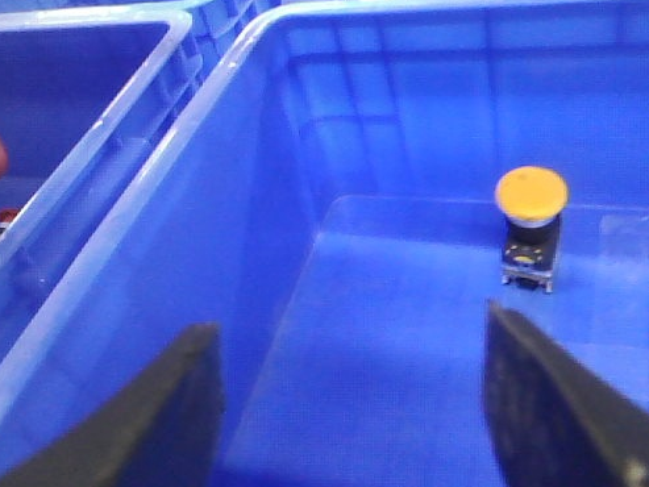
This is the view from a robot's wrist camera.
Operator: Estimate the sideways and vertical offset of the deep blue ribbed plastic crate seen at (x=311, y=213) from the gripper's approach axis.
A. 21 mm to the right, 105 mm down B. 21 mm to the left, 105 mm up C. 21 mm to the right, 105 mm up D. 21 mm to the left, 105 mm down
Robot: D
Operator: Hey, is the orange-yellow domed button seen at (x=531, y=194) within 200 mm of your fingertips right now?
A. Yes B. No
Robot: B
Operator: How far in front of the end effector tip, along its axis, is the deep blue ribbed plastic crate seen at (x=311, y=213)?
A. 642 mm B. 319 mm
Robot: B
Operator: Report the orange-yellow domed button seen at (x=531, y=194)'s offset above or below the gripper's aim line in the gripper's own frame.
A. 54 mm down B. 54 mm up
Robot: A
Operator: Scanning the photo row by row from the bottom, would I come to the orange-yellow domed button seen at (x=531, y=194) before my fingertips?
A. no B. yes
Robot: A
